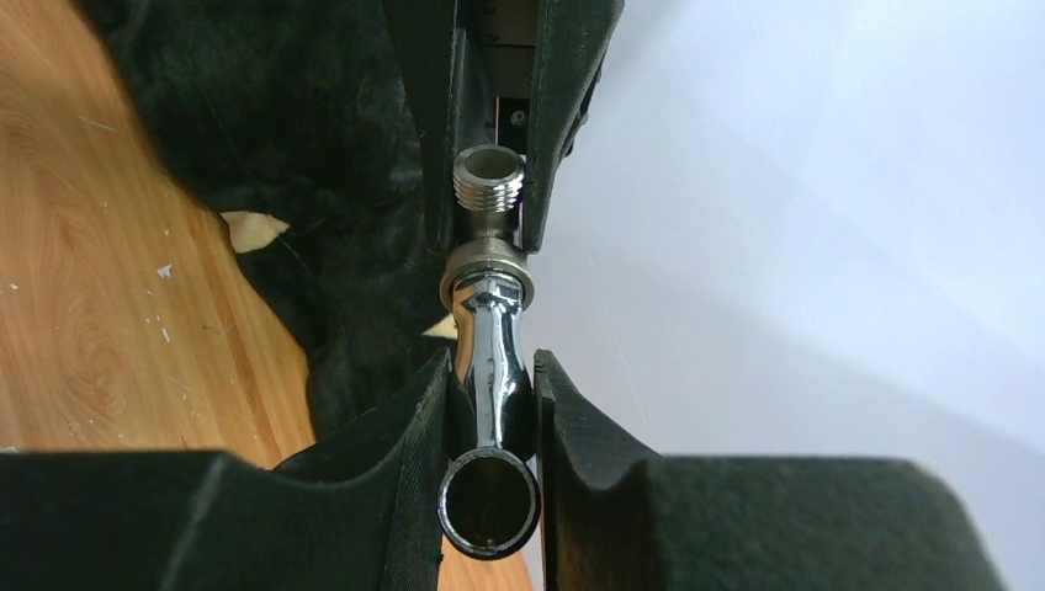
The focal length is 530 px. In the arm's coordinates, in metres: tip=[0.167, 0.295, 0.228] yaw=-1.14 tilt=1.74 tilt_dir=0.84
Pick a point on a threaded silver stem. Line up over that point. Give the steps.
Threaded silver stem: pixel (488, 165)
Going straight down, the gripper lands: left of the picture
Error right in the picture ~ -0.047 m, after correcting for the viewing angle (in raw pixels, the point is right of the landing spot)
Error up in the picture ~ 0.020 m
Picture right, in the arm's axes = (cos(yaw), sin(yaw)) = (cos(-1.14), sin(-1.14)) = (0.418, -0.909)
Picture up, in the arm's axes = (-sin(yaw), cos(yaw)) = (0.909, 0.418)
Move = error right * picture right + error up * picture up = -0.047 * (0.418, -0.909) + 0.020 * (0.909, 0.418) = (-0.001, 0.051) m
Goal = tip + move = (0.167, 0.295) + (-0.001, 0.051) = (0.166, 0.346) m
Length of the move = sqrt((-0.001)**2 + 0.051**2) = 0.051 m
Lined up to begin with (within 0.02 m)? 0.051 >= 0.02, so no
